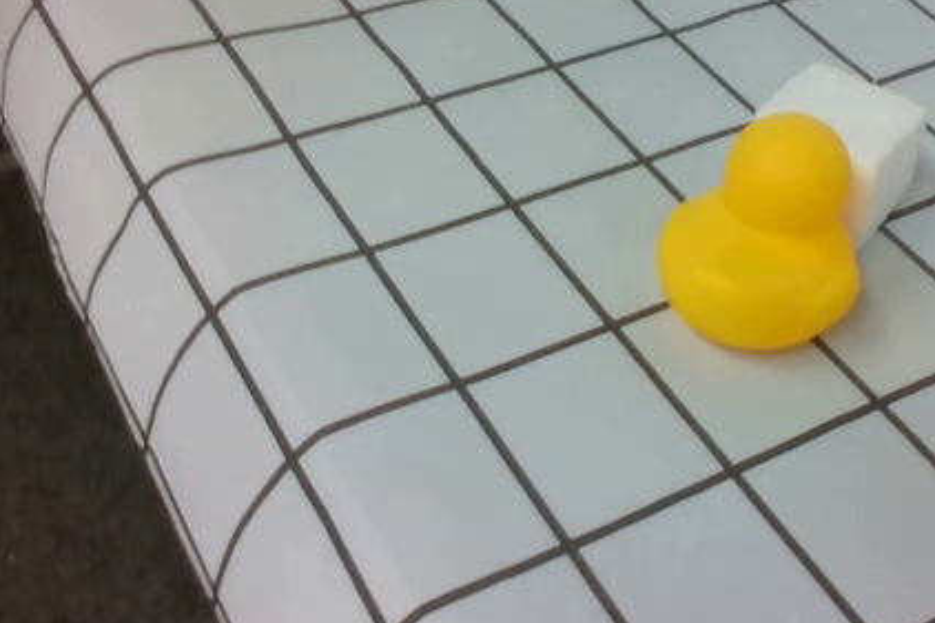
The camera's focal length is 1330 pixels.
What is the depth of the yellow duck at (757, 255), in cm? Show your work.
Physical size: about 5.1 cm
Endpoints: (747, 127), (765, 348)
Size in pixels = sqrt((765 - 747)^2 + (348 - 127)^2) = 222 px
Depth = focal length * physical size / size in pixels = 1330 * 5.1 / 222 = 30.6 cm
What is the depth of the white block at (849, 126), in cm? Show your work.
Physical size: about 3.9 cm
Endpoints: (806, 70), (902, 194)
Size in pixels = sqrt((902 - 806)^2 + (194 - 70)^2) = 157 px
Depth = focal length * physical size / size in pixels = 1330 * 3.9 / 157 = 33.0 cm
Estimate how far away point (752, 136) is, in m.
0.30
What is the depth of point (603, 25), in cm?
38.8
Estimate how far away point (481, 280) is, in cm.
30.8
